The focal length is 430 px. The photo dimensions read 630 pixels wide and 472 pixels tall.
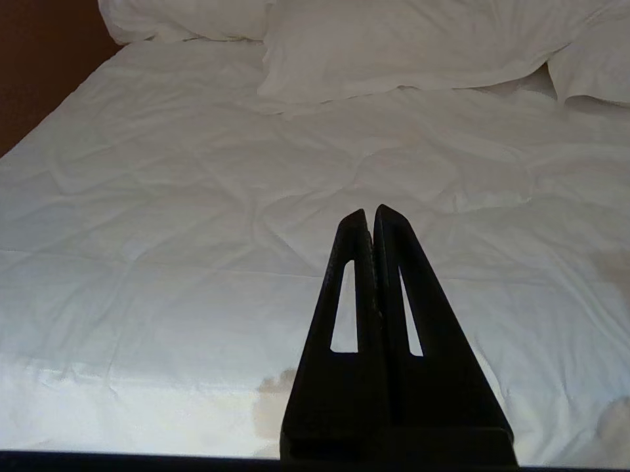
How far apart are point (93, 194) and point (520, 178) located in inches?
27.15

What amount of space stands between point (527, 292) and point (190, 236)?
0.46 metres

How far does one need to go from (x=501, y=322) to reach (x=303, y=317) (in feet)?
0.76

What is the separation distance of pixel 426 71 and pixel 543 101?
0.24 meters

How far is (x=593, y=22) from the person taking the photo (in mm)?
818

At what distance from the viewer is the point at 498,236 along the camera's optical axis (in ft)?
1.94

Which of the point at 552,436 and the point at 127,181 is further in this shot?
the point at 127,181

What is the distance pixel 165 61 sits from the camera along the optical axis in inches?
42.34

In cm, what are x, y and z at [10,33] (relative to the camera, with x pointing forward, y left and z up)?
(157.1, 107.9, 72.0)

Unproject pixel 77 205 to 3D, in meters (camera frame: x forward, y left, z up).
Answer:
(0.684, 0.370, 0.047)

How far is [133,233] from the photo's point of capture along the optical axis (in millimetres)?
632

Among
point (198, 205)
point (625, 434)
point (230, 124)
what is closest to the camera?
point (625, 434)

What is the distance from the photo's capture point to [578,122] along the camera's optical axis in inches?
31.05

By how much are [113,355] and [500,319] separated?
1.491 feet

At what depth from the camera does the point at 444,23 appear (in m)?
0.87

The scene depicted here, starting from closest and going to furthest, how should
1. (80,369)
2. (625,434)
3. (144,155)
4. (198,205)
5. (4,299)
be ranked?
(625,434) → (80,369) → (4,299) → (198,205) → (144,155)

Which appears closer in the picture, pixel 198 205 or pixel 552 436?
pixel 552 436

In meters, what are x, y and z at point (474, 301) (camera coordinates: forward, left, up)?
(0.510, -0.194, -0.079)

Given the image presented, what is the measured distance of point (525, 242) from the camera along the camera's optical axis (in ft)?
1.90

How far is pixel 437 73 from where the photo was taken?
898 millimetres

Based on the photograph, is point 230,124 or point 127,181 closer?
point 127,181

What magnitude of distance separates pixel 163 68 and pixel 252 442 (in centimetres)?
89.6

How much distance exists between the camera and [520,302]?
50.7cm
